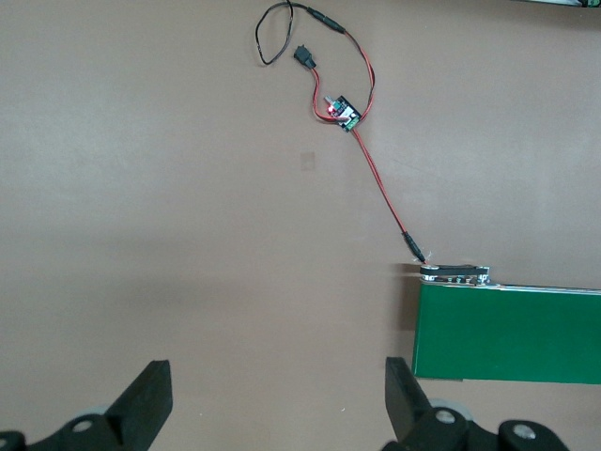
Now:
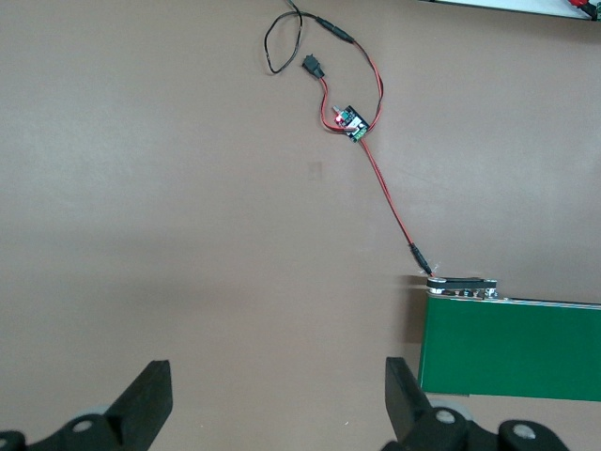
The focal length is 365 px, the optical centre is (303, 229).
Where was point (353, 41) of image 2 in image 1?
[344, 31]
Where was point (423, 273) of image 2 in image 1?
[416, 261]
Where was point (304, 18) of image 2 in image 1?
[295, 8]
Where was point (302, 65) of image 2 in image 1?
[294, 56]
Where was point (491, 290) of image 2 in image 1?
[484, 277]
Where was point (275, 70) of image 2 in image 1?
[267, 62]
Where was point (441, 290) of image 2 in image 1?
[434, 277]
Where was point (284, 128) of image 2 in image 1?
[276, 119]
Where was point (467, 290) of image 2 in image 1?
[459, 277]
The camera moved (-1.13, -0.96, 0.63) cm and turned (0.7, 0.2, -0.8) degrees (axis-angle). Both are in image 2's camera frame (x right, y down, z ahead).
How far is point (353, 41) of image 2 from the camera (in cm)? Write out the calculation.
Match in image 1: (344, 31)
Lens distortion: small
With the camera's turn undone = (344, 31) rotated by (-0.7, -0.2, 0.8) degrees = (345, 37)
Shift in x = 345 - 353 = -8 px, too small to triangulate
Depth by eye ~ 57.0 cm
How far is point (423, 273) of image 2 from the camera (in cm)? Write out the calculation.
Match in image 1: (416, 261)
Lens distortion: small
With the camera's turn undone = (416, 261) rotated by (-0.7, -0.2, 0.8) degrees = (414, 267)
Shift in x = 414 - 423 = -9 px, too small to triangulate
Depth by eye ~ 61.3 cm
